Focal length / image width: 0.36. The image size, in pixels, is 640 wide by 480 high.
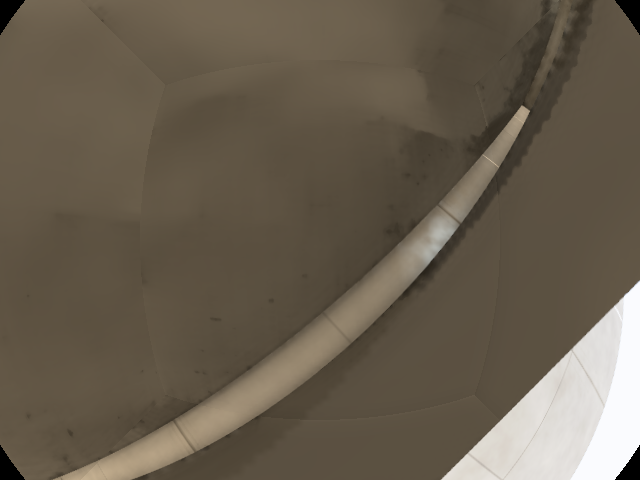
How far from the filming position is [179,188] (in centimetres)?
8.5

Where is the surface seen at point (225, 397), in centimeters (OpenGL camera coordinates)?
(-22.1, -36.8, -41.5)

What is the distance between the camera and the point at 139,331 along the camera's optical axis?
0.118 m

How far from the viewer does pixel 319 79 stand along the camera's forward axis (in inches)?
3.64

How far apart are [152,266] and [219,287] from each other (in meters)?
0.064

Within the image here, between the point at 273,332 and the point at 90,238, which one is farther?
the point at 273,332

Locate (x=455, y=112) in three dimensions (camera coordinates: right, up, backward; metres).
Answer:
(0.187, 0.176, -0.243)

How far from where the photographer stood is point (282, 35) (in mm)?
64

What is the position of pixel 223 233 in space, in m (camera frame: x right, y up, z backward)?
(-0.056, 0.004, -0.124)

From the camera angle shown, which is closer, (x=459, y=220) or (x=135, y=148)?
(x=135, y=148)

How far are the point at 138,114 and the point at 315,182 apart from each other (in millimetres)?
117

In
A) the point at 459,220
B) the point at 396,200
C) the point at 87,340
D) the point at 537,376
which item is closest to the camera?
the point at 537,376

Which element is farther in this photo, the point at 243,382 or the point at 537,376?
the point at 243,382

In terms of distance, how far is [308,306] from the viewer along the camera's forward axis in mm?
385

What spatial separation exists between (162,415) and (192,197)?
493 mm

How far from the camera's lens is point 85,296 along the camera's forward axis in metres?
0.071

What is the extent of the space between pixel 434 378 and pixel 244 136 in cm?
10.5

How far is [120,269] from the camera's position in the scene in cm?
8.3

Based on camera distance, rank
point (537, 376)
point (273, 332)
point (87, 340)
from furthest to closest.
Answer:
point (273, 332) > point (87, 340) > point (537, 376)

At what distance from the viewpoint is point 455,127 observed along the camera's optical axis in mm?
285

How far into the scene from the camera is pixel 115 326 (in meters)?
0.097

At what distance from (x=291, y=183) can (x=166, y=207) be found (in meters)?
0.075

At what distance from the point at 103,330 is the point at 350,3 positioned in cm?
22.6
